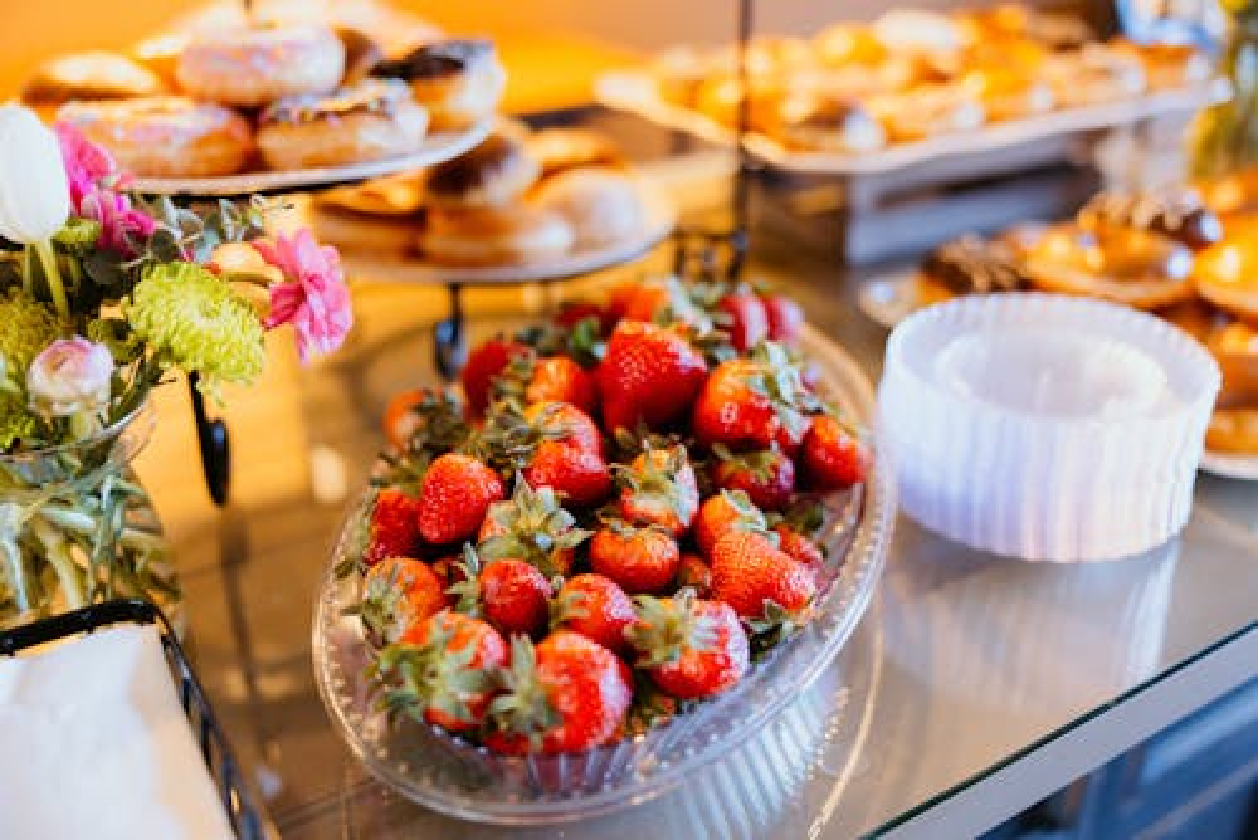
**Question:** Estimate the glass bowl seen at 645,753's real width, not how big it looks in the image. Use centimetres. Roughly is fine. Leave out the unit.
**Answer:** 21

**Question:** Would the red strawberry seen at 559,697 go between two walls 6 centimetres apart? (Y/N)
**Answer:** Y

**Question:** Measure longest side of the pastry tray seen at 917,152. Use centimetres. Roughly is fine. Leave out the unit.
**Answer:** 42

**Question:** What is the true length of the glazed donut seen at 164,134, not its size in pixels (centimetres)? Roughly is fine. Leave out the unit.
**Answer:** 9

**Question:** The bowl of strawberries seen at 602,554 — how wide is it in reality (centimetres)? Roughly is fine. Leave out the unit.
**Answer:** 24

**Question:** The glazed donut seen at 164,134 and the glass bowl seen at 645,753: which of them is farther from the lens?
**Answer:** glazed donut

